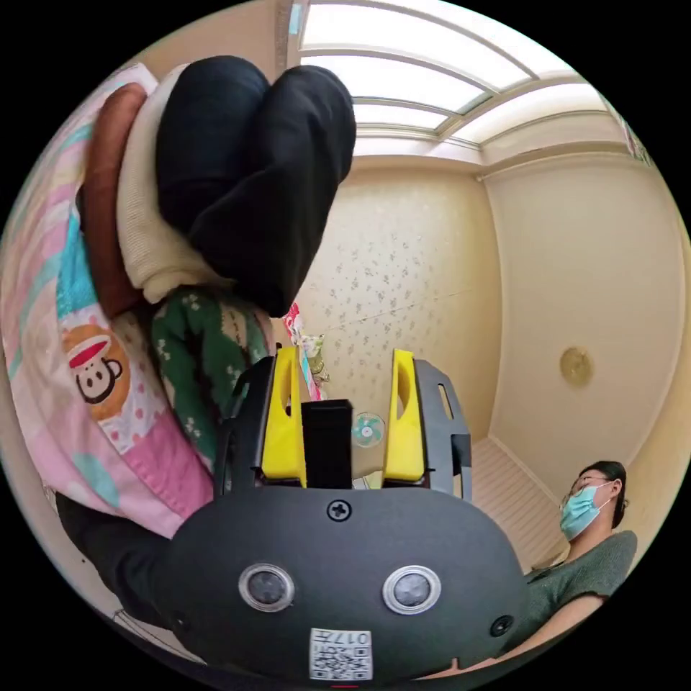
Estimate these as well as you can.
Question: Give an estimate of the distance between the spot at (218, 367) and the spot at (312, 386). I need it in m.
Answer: 1.31 m.

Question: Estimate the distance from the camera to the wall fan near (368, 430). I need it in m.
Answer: 1.88 m.

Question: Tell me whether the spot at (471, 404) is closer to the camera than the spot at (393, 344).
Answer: No.

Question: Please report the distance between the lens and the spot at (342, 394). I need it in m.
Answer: 2.03 m.

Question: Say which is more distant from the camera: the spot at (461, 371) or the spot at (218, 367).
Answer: The spot at (461, 371).

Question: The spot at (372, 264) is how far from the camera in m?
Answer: 1.66 m.

